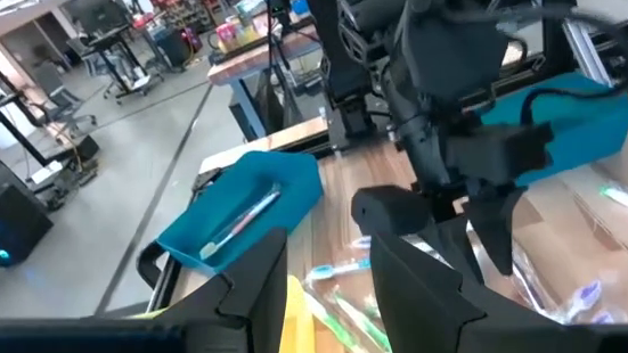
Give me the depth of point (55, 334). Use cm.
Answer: 3.3 centimetres
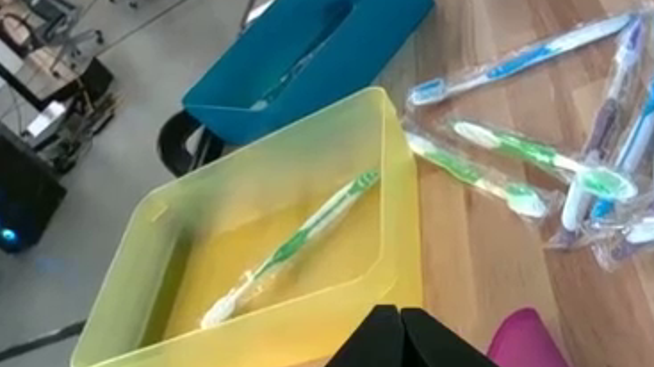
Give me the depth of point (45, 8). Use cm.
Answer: 564.6 centimetres
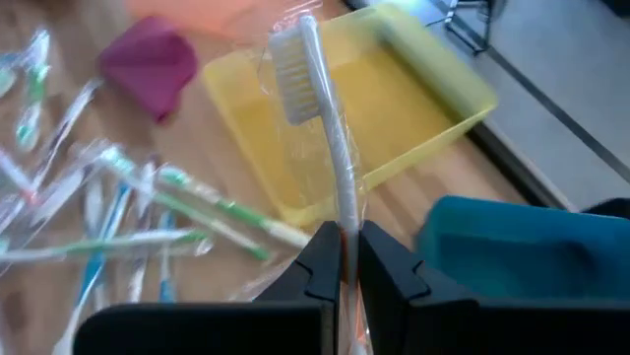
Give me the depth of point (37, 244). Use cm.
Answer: 27.3 centimetres
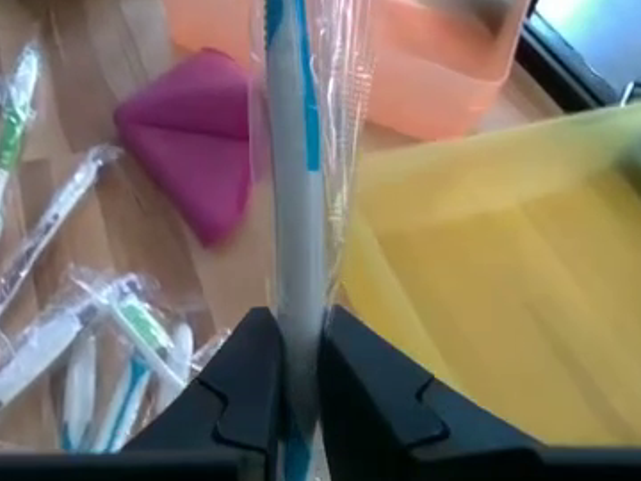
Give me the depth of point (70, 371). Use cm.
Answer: 26.2 centimetres
